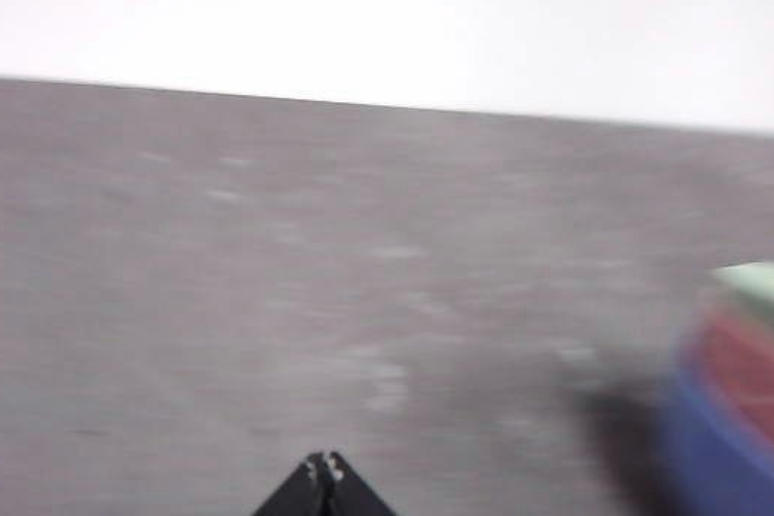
Would the red bowl @ (753, 371) be cut away before the middle if you cropped the photo bit by bit from its right side? Format: JSON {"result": "yes"}
What sign is the green bowl @ (761, 292)'s horizontal offset from centre if rightward counts as positive, negative or positive? Format: JSON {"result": "positive"}
